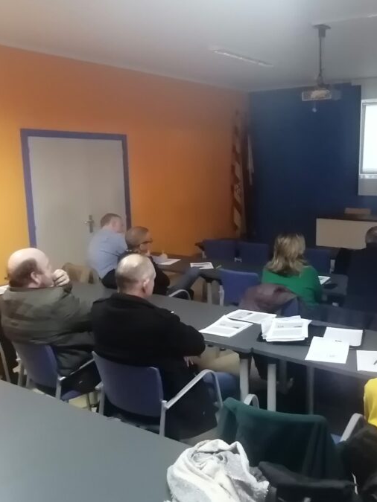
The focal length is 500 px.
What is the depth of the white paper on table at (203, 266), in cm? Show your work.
Opposite edges: (190, 266), (213, 265)
True span ≈ 22.8 cm
Apparent span = √((213 - 190)² + (266 - 265)²) = 23 px
Distance = focal length × true span / apparent span = 500 × 22.8 / 23 = 495.7 cm
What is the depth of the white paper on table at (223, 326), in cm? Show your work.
Opposite edges: (199, 331), (252, 324)
True span ≈ 32.2 cm
Apparent span = √((252 - 199)² + (331 - 324)²) = 53 px
Distance = focal length × true span / apparent span = 500 × 32.2 / 53 = 303.8 cm
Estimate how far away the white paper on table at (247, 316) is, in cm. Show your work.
Opposite edges: (225, 316), (275, 314)
True span ≈ 32.7 cm
Apparent span = √((275 - 225)² + (316 - 314)²) = 50 px
Distance = focal length × true span / apparent span = 500 × 32.7 / 50 = 327.0 cm
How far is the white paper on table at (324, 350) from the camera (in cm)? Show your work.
Opposite edges: (308, 348), (348, 354)
True span ≈ 21.1 cm
Apparent span = √((348 - 308)² + (354 - 348)²) = 40 px
Distance = focal length × true span / apparent span = 500 × 21.1 / 40 = 263.8 cm
